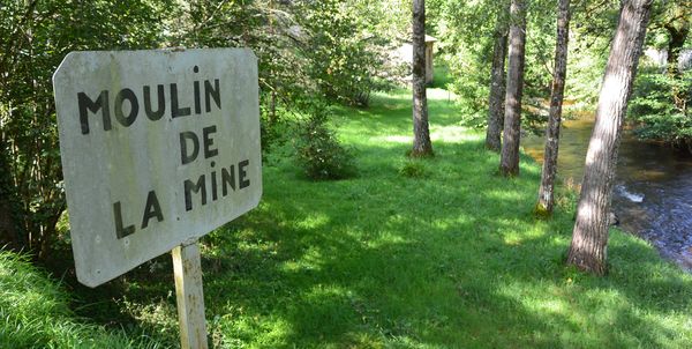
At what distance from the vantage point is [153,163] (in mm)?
2172

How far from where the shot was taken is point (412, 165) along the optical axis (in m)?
14.3

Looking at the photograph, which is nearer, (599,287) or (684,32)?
(599,287)

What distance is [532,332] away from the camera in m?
6.18

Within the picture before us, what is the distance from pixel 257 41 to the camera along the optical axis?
7.47 metres

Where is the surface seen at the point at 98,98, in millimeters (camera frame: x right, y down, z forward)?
(-907, -277, 1925)

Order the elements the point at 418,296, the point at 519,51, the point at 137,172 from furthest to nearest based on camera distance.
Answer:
the point at 519,51, the point at 418,296, the point at 137,172

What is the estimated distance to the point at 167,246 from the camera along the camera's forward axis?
2.30 meters

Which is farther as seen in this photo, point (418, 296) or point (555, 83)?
point (555, 83)

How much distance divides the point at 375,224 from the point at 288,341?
4449mm

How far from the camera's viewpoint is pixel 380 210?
10883 millimetres

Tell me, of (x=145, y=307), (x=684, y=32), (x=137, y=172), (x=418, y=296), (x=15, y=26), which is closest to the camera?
(x=137, y=172)

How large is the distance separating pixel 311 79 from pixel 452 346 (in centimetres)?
416

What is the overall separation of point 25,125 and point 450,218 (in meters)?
7.63

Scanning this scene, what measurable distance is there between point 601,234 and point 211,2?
257 inches

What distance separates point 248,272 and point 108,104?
18.9 ft

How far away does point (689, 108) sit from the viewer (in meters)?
20.3

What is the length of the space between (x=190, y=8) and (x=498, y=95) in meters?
12.6

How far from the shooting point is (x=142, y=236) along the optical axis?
2.14 meters

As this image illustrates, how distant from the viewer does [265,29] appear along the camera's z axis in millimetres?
9773

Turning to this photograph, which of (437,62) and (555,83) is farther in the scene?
(437,62)

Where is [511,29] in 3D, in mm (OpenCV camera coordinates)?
(4131, -3613, 13102)

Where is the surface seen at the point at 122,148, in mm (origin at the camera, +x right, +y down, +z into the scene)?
(-861, -100, 2025)
